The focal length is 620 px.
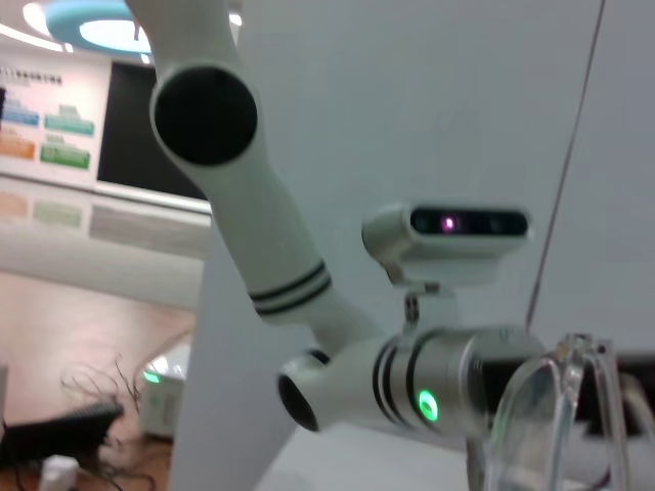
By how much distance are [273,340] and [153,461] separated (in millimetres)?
1482

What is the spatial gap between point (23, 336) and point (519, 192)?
2783 millimetres

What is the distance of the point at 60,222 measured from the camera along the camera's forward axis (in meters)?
4.472

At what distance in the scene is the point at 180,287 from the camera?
3.984 metres

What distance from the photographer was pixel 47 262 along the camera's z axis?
3939mm

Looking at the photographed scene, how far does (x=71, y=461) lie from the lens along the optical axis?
5.716ft

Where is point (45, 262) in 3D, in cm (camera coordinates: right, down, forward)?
(-181.5, 8.8, 393.0)

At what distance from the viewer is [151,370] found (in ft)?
7.035

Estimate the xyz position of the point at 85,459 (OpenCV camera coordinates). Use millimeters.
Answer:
(-778, 662, 1957)

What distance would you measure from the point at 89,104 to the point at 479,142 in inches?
179.97

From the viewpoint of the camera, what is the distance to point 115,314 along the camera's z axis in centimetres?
338.3

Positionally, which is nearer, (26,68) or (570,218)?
(570,218)

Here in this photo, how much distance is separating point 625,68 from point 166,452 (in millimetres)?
1902

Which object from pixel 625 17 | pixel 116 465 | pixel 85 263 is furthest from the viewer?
pixel 85 263

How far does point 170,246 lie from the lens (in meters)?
4.784

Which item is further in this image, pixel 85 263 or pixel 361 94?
pixel 85 263

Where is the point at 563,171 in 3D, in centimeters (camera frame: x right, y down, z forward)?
(24.6, -8.3, 67.1)

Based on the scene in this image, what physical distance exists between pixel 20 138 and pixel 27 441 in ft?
11.793

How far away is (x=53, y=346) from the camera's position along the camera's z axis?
2.827 meters

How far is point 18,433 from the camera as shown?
1811 millimetres

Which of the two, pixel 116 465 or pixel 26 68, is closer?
pixel 116 465

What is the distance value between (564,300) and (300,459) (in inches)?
13.17

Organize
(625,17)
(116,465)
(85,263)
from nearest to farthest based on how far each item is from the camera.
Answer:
1. (625,17)
2. (116,465)
3. (85,263)
